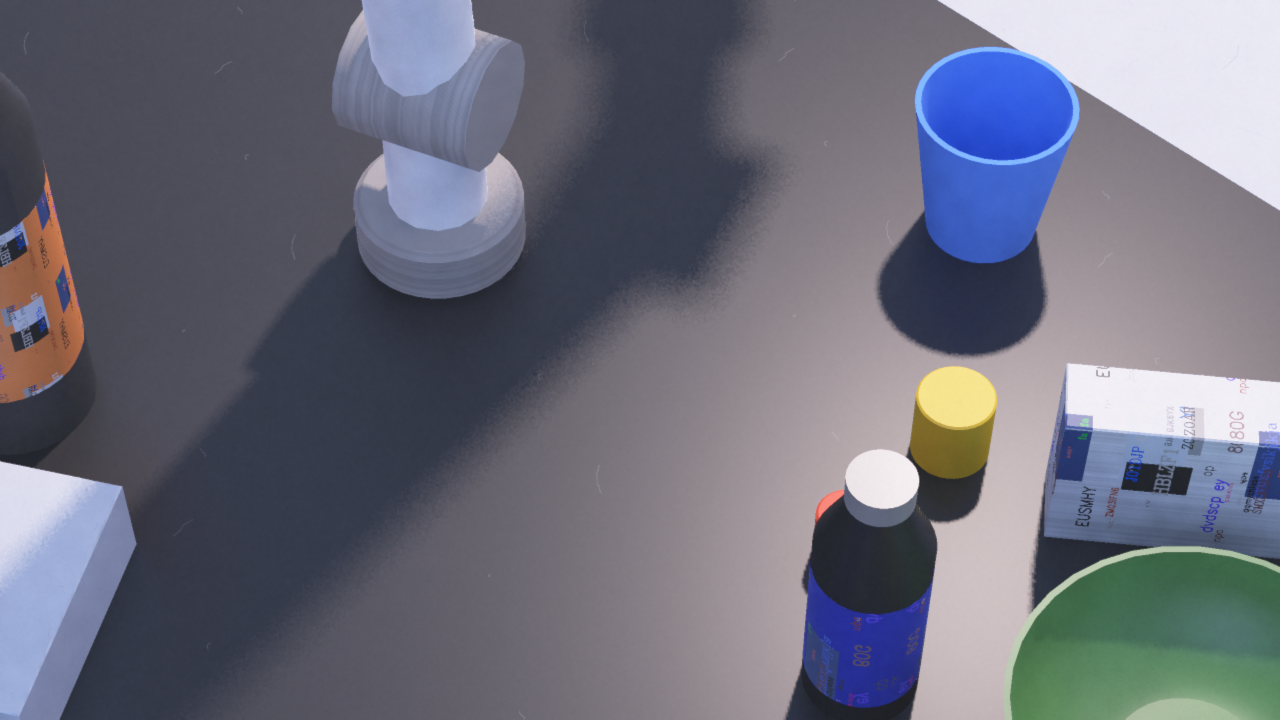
At what distance from the camera does pixel (526,52) appear, in meters? Reply in plain English.
Answer: In camera coordinates, pixel (526,52) has a depth of 1.50 metres.
For this image, determine the depth of the bottle at pixel (869,593). Give it in meters. Reply in plain English.
Answer: Along the camera's viewing axis, the bottle at pixel (869,593) is 1.15 metres out.
the depth at the cylinder at pixel (953,422), in meters? Reply in plain English.
Answer: The camera sees the cylinder at pixel (953,422) at a depth of 1.29 metres.
Not the pixel distance, the real one: how far is the bottle at pixel (869,593) from the cylinder at pixel (953,422), in meters? Reply in plain English.
Answer: A string stretched from the bottle at pixel (869,593) to the cylinder at pixel (953,422) would measure 0.16 metres.
